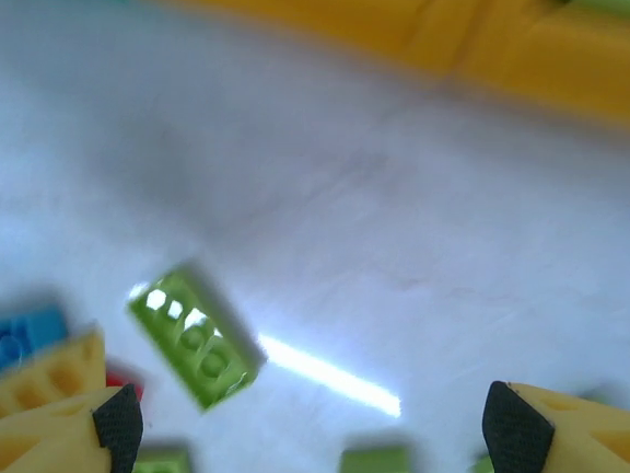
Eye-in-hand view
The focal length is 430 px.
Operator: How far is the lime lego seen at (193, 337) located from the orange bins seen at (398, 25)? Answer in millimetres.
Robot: Around 154 mm.
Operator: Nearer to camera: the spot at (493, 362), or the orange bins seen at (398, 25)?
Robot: The orange bins seen at (398, 25).
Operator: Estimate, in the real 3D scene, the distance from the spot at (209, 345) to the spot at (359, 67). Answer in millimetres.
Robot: Around 138 mm.
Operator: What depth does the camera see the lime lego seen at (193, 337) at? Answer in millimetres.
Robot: Around 198 mm.
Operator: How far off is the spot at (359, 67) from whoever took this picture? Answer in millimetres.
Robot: Around 178 mm.
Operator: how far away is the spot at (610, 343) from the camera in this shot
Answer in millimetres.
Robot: Around 179 mm.
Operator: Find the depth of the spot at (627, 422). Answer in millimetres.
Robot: Around 71 mm.
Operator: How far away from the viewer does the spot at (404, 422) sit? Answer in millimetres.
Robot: Around 199 mm.
